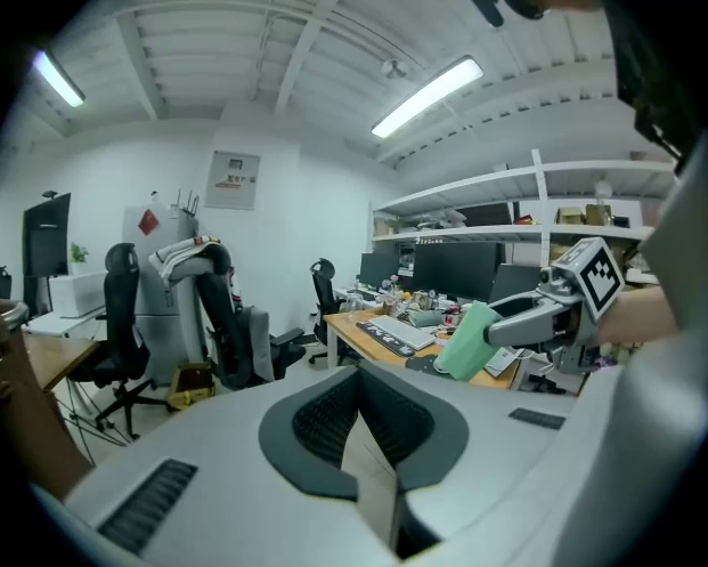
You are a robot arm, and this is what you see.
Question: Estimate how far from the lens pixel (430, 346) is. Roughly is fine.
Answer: About 0.7 m.

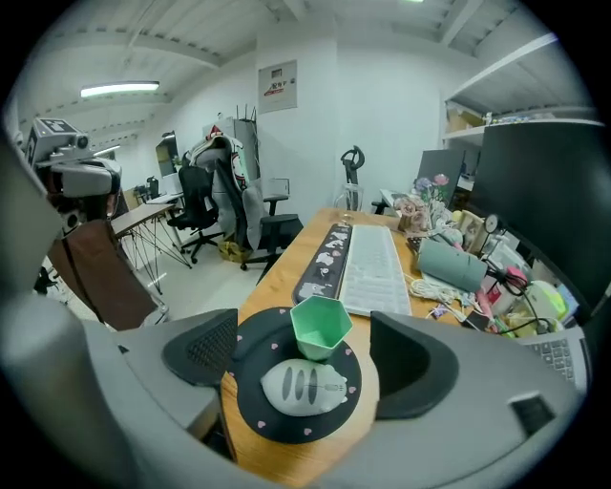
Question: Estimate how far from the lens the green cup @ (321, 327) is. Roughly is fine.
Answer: About 0.2 m.

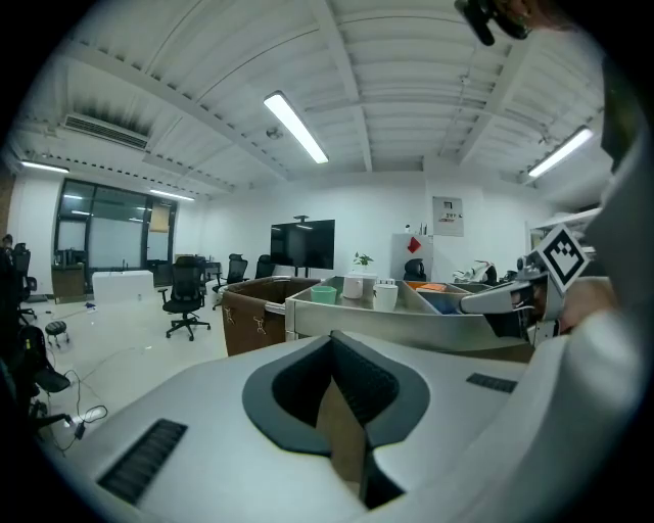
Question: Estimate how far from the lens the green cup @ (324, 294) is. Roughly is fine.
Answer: About 0.4 m.

